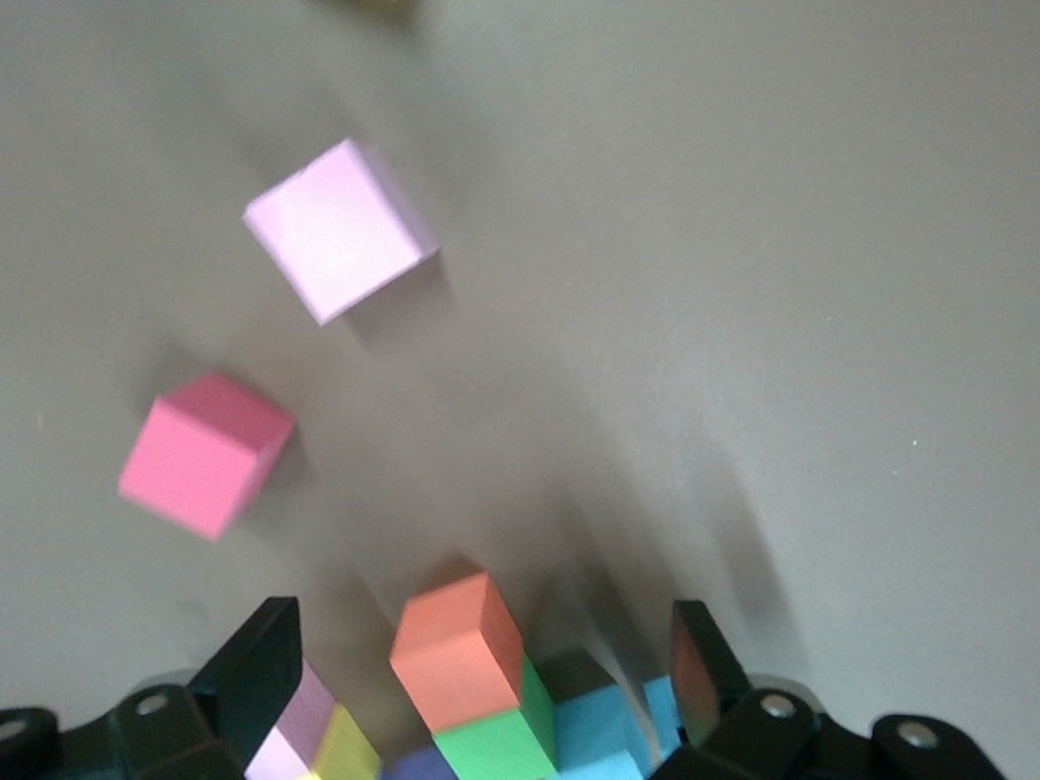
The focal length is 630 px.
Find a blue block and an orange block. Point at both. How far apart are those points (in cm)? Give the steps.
Blue block: pixel (602, 743), depth: about 40.5 cm
Orange block: pixel (457, 657), depth: about 37.0 cm
Difference in the image plane: about 11.4 cm
Depth difference = 40.5 - 37.0 = 3.5 cm
Straight-line distance = sqrt(difference in the image plane^2 + depth difference^2) = sqrt(11.4^2 + 3.5^2) = 11.9 cm
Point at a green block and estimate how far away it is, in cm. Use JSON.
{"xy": [511, 746], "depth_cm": 38.7}
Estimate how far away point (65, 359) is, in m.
0.38
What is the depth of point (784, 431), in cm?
38.8
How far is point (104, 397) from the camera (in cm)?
38.8
